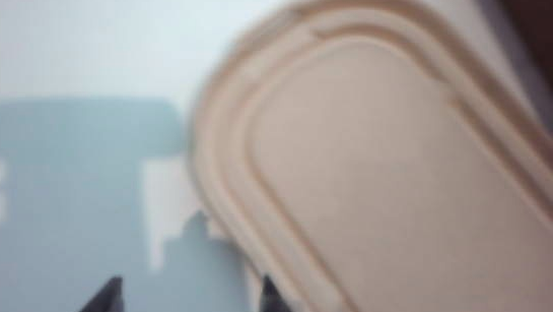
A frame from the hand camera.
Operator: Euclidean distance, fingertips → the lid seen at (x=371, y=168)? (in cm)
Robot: 11.9
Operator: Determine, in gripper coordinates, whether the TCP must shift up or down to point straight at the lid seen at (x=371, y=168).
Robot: down
